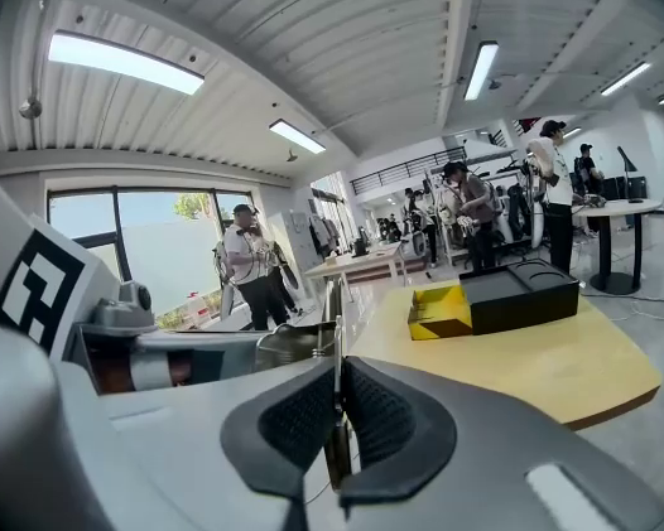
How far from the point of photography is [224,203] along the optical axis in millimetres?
5712

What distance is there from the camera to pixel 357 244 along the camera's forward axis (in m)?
3.641

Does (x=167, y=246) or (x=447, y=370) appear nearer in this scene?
(x=447, y=370)

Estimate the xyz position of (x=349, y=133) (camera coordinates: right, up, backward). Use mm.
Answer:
(483, 4129, -5236)

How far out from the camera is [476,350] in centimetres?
49.7

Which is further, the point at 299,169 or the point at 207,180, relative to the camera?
the point at 299,169

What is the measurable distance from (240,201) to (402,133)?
6.219 metres

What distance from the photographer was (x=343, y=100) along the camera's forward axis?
12.049 feet

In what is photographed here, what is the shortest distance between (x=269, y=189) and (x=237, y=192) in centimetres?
120.3

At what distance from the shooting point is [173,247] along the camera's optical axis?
417.6 cm

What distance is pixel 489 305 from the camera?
0.527 m

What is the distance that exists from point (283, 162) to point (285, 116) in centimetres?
241.0

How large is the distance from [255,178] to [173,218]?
304.9cm

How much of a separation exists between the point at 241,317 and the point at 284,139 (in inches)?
206.85

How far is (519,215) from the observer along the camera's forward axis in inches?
145.28

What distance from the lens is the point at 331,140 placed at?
5.503 m

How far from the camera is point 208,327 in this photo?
421.0 cm

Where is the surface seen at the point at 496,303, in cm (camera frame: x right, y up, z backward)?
(55.6, -12.9, -51.2)

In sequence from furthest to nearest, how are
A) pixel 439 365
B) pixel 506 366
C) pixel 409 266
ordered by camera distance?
1. pixel 409 266
2. pixel 439 365
3. pixel 506 366

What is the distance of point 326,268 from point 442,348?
290.3 cm

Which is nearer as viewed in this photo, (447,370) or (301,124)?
(447,370)

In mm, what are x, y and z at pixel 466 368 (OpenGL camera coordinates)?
(395, -310, -449)

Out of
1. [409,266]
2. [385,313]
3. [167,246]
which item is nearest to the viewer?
[385,313]
